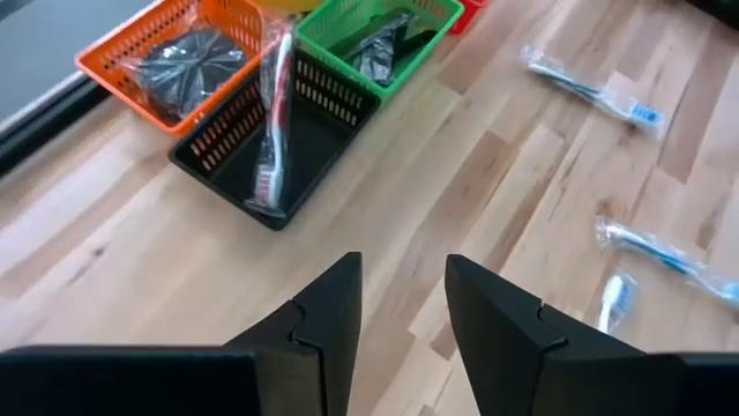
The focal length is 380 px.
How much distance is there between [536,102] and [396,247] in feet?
0.816

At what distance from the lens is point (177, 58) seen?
1.124 ft

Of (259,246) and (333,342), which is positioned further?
(259,246)

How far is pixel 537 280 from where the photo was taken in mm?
358

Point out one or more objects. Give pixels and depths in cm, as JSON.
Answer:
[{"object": "black basket", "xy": [318, 130], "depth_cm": 38.0}]

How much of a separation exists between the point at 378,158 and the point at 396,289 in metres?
0.132

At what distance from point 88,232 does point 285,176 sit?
0.570ft

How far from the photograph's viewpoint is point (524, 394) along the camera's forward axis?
6.4 centimetres

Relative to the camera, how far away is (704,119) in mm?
462

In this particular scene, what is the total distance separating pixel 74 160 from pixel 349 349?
0.377 metres

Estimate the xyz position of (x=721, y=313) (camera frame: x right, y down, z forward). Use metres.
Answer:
(0.350, 0.103, 0.371)

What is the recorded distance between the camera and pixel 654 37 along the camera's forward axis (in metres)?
0.503

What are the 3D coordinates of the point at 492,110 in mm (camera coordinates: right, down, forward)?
(136, -114, 422)

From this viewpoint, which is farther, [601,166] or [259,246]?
[601,166]

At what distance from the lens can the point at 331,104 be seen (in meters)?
0.377

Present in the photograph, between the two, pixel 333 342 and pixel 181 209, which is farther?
pixel 181 209

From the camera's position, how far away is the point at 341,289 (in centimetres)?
8.0

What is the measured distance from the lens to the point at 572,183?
0.402m
